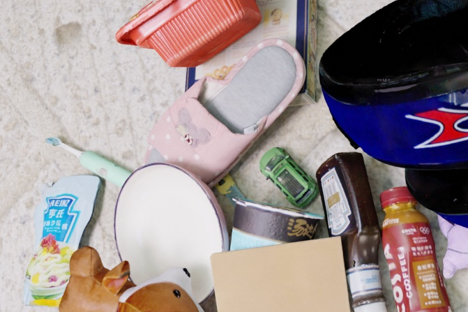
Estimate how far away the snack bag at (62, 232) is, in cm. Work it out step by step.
Edges: (79, 175), (29, 305)
Actual size ≈ 20.0 cm
Size in pixels = √((79 − 29)² + (305 − 175)²) = 139 px
Focal length ≈ 640 px
Depth = focal length × actual size ÷ size in pixels = 640 × 20.0 ÷ 139 = 92.1 cm
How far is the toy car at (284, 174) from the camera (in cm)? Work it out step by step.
Edges: (264, 153), (312, 201)
Actual size ≈ 8.6 cm
Size in pixels = √((312 − 264)² + (201 − 153)²) = 68 px
Depth = focal length × actual size ÷ size in pixels = 640 × 8.6 ÷ 68 = 80.9 cm
